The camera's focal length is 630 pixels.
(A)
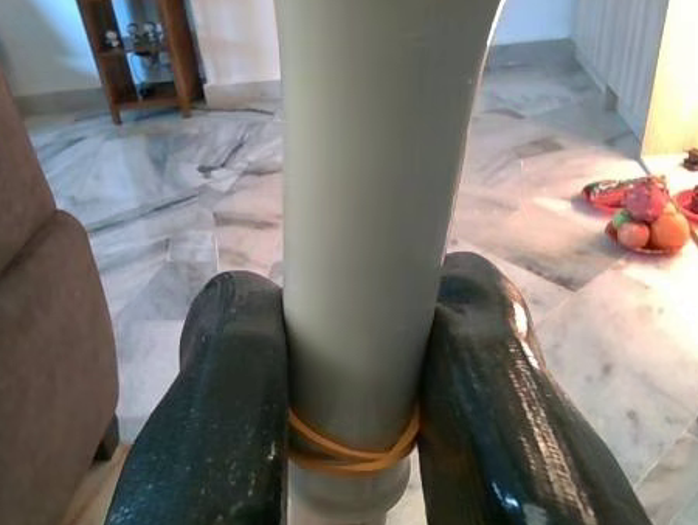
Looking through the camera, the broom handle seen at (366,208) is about 2.7 in away.
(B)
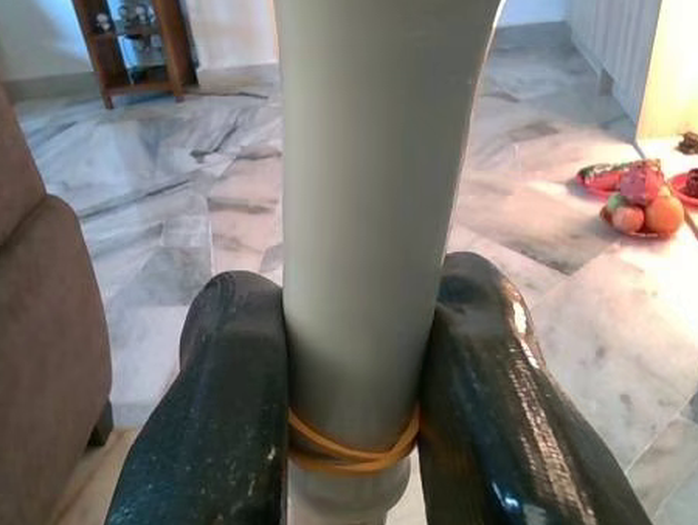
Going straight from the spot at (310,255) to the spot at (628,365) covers 45.6 in.
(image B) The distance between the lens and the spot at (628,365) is 43.9 in.
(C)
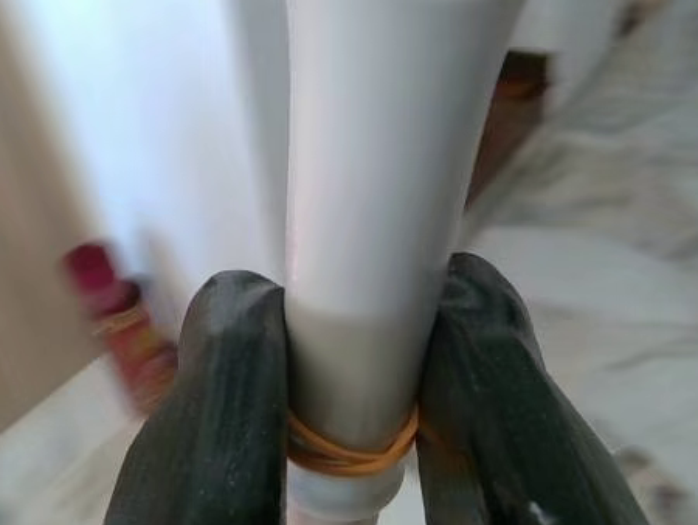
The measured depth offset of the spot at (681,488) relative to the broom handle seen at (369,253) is 32.1 in.
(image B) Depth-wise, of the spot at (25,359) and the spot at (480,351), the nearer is the spot at (480,351).
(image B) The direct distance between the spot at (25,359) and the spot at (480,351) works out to 30.7 in.
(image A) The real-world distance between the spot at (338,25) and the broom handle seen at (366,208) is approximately 0.8 in.
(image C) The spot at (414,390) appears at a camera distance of 3.4 in.
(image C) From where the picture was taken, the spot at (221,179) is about 30.8 in away.
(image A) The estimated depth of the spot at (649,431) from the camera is 40.2 in.
